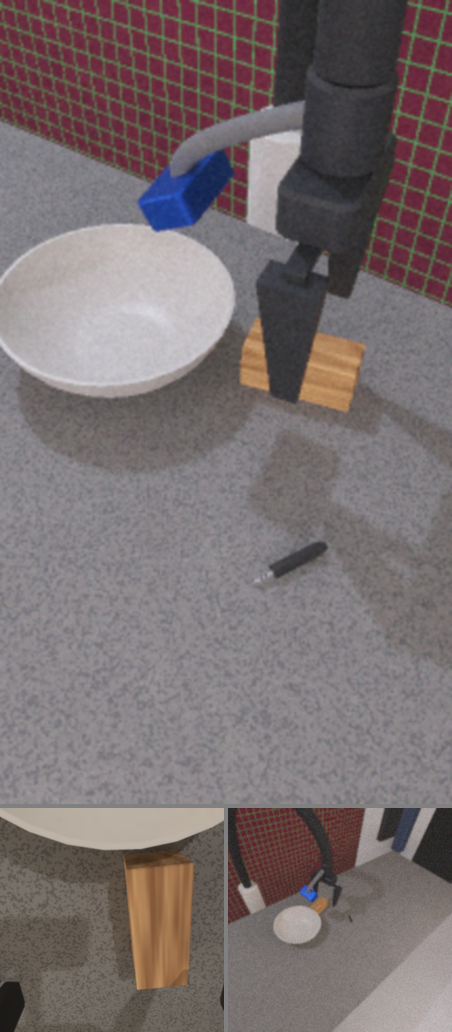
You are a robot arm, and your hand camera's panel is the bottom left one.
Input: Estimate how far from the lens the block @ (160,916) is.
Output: Its depth is about 13.7cm.
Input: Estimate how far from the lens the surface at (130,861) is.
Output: Its depth is about 14.1cm.
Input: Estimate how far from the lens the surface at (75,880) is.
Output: Its depth is about 17.1cm.
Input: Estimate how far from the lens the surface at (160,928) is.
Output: Its depth is about 14.0cm.
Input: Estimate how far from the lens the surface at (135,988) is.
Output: Its depth is about 22.0cm.
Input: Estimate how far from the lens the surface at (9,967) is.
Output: Its depth is about 20.8cm.
